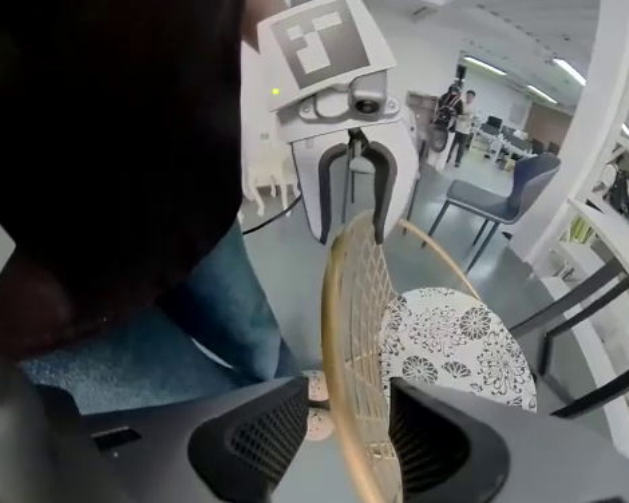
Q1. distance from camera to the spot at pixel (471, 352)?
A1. 31.2 cm

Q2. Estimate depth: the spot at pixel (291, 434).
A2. 7.2 cm

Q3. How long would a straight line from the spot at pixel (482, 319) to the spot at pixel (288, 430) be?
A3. 49.0 cm

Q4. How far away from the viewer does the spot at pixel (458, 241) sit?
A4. 133.2 cm

